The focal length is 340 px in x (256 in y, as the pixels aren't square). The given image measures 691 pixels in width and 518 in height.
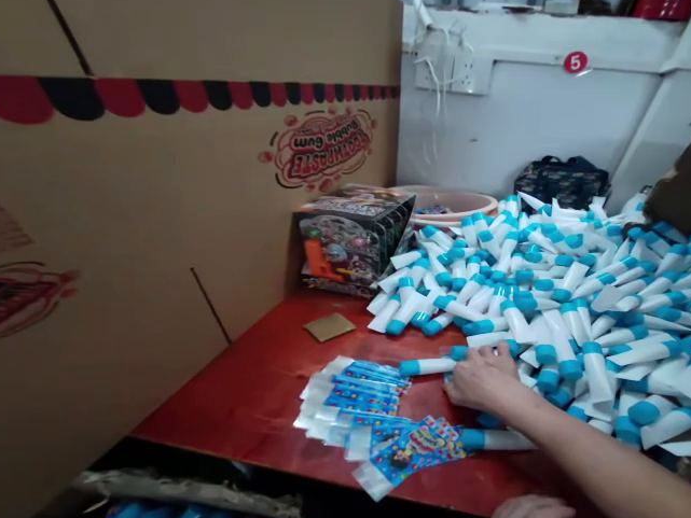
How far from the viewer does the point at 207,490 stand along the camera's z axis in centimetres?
42.7

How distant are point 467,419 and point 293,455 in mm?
207

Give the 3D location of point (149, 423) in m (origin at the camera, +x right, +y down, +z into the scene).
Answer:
(-0.224, 0.265, 0.478)

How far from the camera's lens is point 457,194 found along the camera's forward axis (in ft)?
3.382

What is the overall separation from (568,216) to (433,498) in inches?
27.58

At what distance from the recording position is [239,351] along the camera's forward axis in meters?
0.572

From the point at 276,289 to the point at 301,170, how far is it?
10.48 inches

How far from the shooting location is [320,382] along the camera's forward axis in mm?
476

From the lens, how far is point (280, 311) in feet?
2.131

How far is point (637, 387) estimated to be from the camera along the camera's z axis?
359mm

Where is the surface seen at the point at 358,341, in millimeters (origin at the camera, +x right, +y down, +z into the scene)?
(22, 176, 554)

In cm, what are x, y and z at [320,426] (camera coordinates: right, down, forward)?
(-2.8, 26.7, 41.7)

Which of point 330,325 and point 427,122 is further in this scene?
point 427,122

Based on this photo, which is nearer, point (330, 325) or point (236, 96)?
point (236, 96)

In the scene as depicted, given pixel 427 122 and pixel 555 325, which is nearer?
pixel 555 325

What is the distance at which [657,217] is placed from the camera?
0.528 meters

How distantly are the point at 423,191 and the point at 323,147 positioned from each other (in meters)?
0.402

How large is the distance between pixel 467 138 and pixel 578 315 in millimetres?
692

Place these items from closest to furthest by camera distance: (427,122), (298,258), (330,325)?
(330,325) → (298,258) → (427,122)

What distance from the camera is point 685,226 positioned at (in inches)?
20.40

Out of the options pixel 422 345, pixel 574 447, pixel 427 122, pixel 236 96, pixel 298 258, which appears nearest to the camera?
pixel 574 447

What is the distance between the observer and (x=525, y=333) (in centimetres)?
45.5

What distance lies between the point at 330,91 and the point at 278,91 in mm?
145
